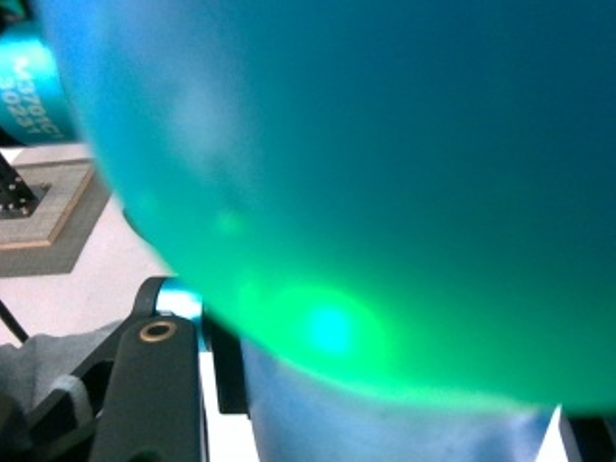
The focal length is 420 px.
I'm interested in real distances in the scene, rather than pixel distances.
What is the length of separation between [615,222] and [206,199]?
0.167 ft

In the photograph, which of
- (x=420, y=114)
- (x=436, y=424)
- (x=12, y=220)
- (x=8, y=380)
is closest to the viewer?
(x=420, y=114)

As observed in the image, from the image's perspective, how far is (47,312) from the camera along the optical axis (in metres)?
1.055

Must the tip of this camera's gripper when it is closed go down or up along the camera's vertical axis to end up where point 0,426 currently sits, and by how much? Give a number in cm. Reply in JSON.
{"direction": "down", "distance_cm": 1.9}

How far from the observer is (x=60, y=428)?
0.248 ft

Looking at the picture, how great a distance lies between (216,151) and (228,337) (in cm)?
5.3

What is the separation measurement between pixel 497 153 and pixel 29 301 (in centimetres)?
129.3

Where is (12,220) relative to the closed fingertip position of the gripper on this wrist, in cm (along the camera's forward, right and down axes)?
(116.8, -90.8, -4.1)

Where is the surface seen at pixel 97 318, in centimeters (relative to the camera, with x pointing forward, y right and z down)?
(102.9, -51.5, 21.4)

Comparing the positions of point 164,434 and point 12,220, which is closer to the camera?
point 164,434

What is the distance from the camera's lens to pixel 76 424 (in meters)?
0.079

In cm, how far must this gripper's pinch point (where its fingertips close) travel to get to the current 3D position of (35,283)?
126.7

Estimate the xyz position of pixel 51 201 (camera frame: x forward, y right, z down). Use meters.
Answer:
(1.331, -0.811, -0.095)

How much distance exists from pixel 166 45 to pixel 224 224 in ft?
0.080

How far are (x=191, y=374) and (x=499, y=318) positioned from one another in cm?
4.9

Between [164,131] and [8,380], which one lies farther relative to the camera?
[8,380]

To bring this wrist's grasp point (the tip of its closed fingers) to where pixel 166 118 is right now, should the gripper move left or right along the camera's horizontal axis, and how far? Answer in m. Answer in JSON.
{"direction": "left", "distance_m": 0.030}

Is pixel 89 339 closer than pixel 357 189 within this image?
No

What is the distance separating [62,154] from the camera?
5.028 ft

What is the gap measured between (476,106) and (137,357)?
0.220 ft

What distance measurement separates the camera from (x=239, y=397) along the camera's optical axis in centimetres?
9.9

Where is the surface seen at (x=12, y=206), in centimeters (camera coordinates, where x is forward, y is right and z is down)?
(130.1, -91.1, -7.5)

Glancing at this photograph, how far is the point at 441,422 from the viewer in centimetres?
7.3

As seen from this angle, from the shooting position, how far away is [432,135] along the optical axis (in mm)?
43

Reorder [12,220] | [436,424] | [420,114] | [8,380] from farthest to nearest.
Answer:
[12,220] → [8,380] → [436,424] → [420,114]

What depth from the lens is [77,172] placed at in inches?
56.63

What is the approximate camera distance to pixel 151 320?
84 millimetres
